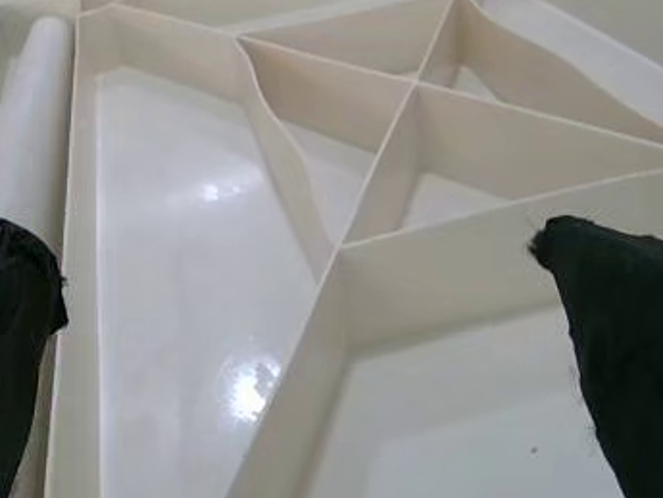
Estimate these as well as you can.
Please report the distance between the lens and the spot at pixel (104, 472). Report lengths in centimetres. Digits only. 17
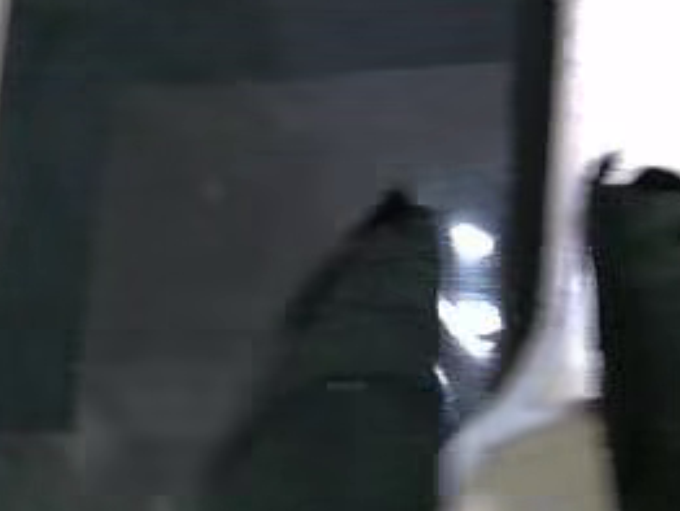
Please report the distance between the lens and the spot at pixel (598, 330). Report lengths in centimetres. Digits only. 8
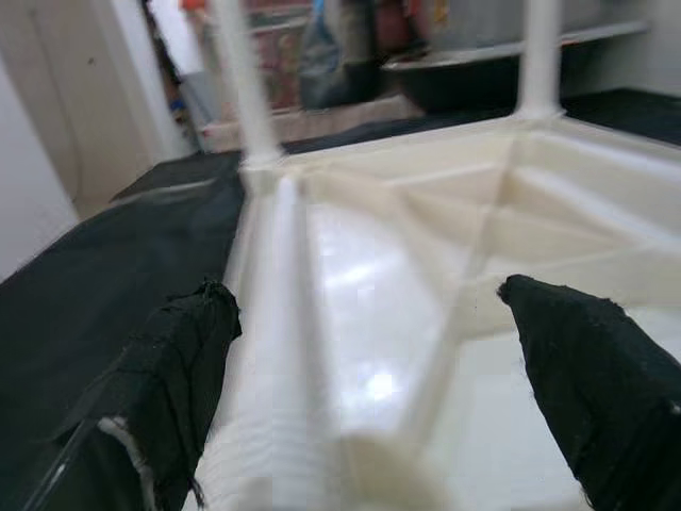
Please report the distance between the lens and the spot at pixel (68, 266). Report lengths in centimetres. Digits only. 40
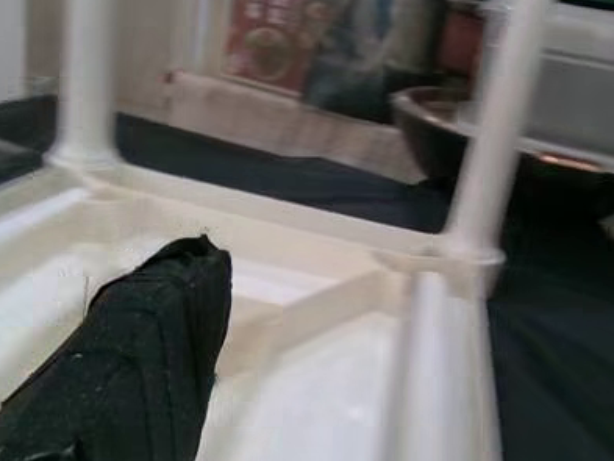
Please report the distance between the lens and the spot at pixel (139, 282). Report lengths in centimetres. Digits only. 9
